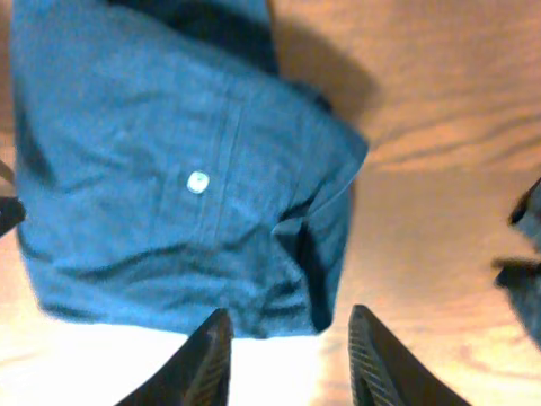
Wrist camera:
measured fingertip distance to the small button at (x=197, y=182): 20 centimeters
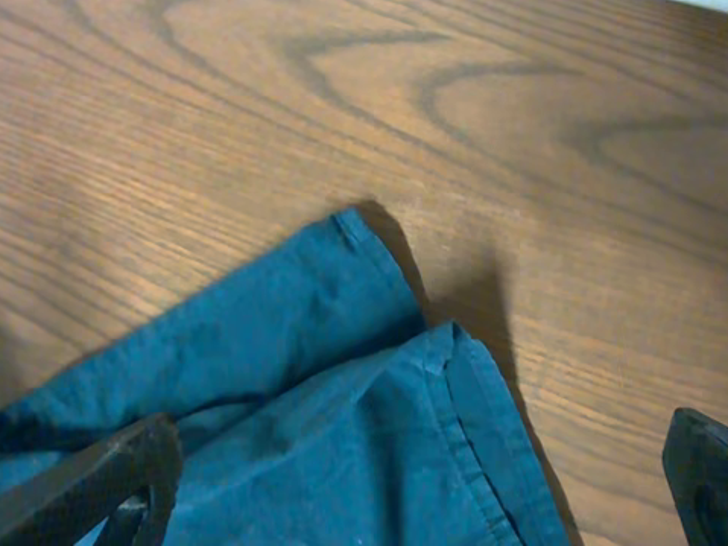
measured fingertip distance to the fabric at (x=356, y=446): 22 centimeters
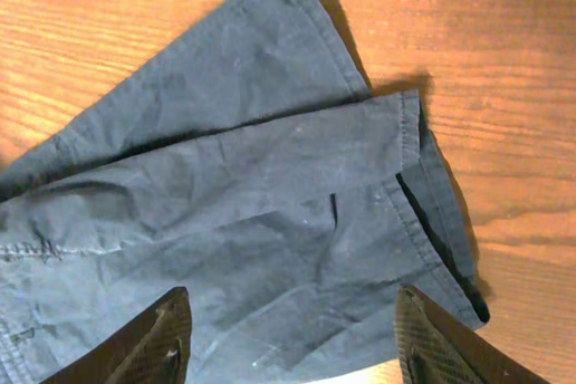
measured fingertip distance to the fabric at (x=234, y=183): 20 centimeters
